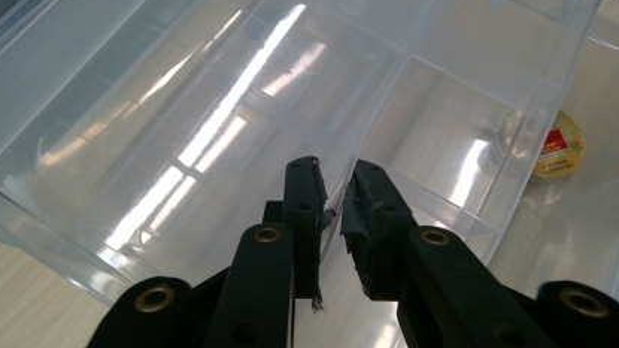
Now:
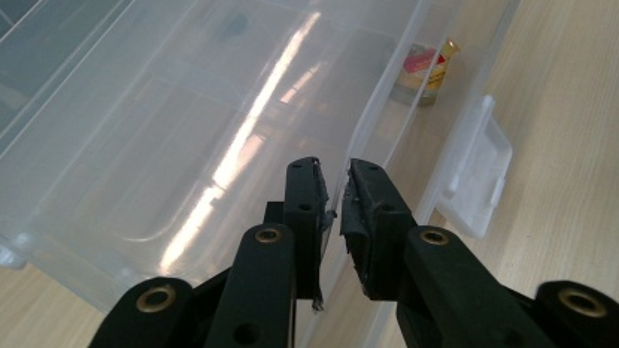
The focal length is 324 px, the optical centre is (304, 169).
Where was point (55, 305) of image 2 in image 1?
[84, 330]
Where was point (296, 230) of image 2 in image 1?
on the gripper
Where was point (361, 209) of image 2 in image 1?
on the gripper
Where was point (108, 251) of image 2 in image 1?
hidden
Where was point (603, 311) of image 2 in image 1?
on the gripper
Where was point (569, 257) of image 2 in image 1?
hidden
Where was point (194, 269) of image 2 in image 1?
hidden
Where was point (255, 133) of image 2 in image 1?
hidden
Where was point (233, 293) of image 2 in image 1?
on the gripper
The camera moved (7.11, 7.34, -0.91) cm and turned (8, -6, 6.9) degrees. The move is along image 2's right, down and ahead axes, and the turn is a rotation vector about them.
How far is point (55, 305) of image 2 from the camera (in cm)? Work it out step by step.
Same point in image 1: (84, 330)
Lens distortion: small
Corrected for the turn = (84, 330) rotated by (-8, 6, -6.9) degrees = (138, 403)
Shift in y = 403 - 305 = 98 px
Pixels from centre = 403 - 169 = 234 px
Depth = (focal length * move down - pixels from centre * move ahead) / shift = (324 * 7.34 - 234 * (-0.91)) / 98 = (2378.16 - (-212.94)) / 98 = 2591.1 / 98 = 26.4 cm
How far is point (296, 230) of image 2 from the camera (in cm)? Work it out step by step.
Same point in image 1: it moves with the camera, so can't triangulate
Depth by eye ≈ 8.0 cm
